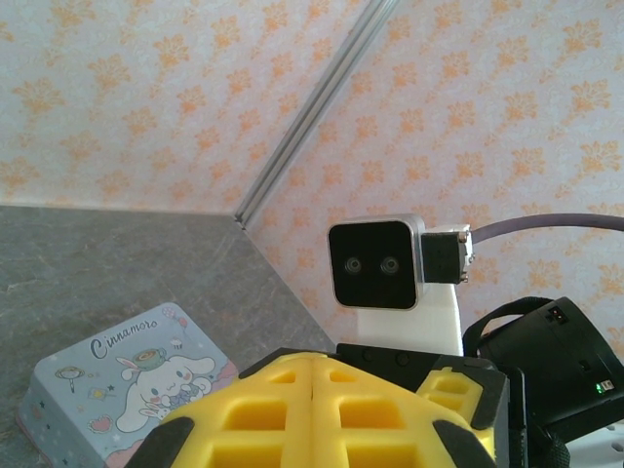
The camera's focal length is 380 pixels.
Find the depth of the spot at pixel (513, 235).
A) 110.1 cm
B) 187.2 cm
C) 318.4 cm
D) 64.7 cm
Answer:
D)
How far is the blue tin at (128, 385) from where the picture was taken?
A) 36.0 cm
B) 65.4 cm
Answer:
A)
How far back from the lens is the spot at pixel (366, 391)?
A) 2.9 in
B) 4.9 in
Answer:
A)
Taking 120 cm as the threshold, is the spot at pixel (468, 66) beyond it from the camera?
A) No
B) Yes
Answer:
A)
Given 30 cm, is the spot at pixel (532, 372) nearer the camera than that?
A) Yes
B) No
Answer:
A)
